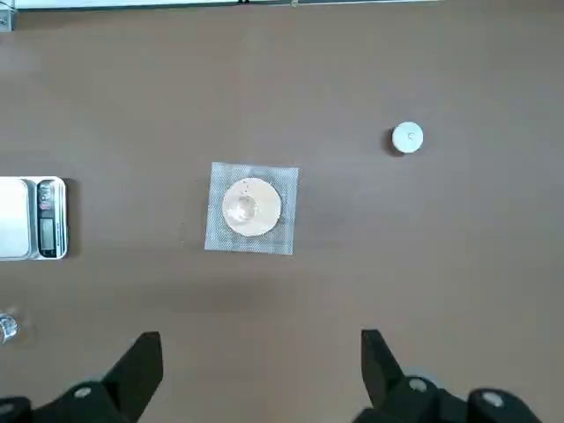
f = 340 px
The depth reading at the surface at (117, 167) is 61.6 centimetres.
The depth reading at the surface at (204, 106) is 60.7 centimetres.
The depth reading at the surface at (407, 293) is 60.5 centimetres.
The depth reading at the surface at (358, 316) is 61.0 centimetres.
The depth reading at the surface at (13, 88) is 61.7 centimetres.
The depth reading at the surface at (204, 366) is 62.1 centimetres.
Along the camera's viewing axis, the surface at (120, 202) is 61.7 centimetres out.
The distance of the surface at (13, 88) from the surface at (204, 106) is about 35.1 centimetres.
